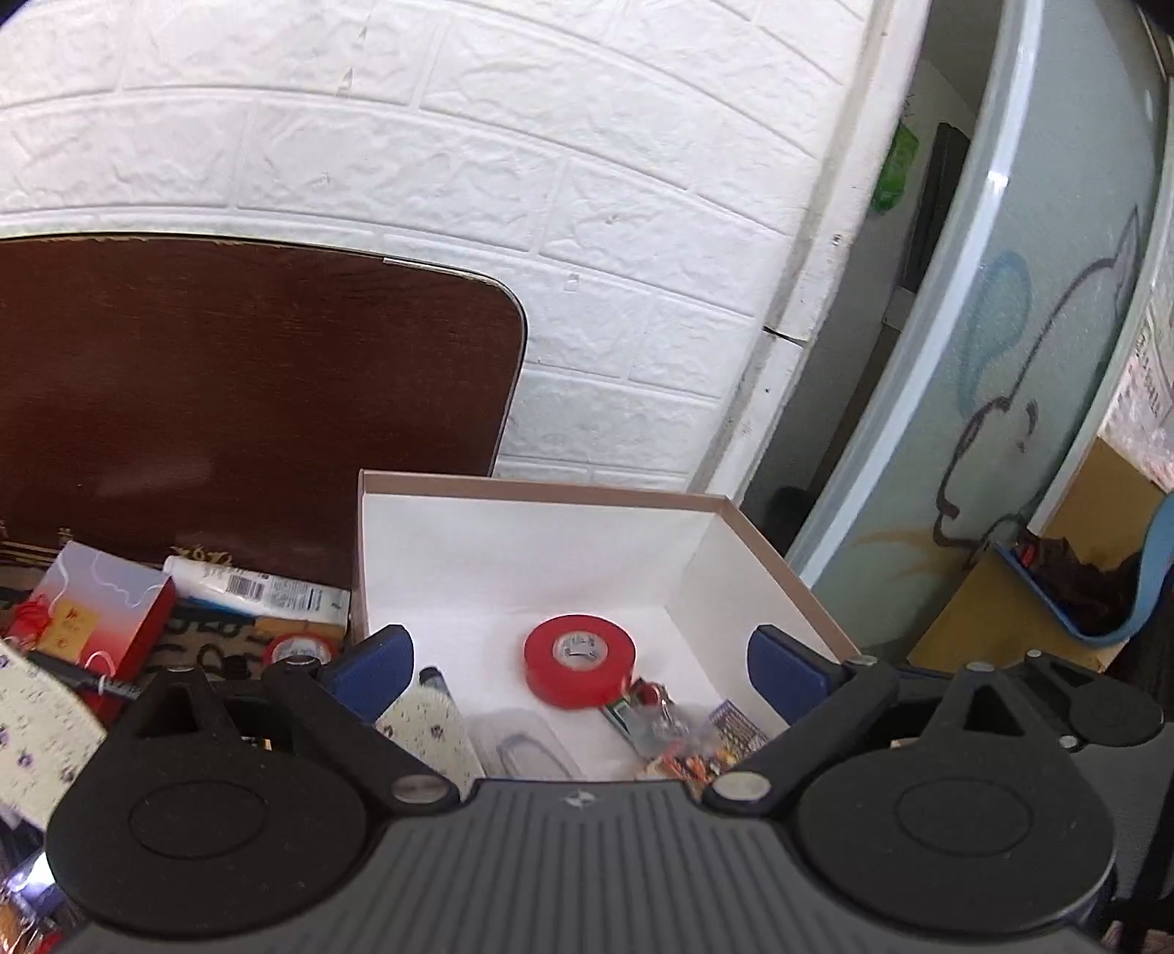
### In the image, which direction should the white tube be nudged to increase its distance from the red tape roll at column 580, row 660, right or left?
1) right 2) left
2

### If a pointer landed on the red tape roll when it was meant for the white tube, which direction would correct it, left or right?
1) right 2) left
2

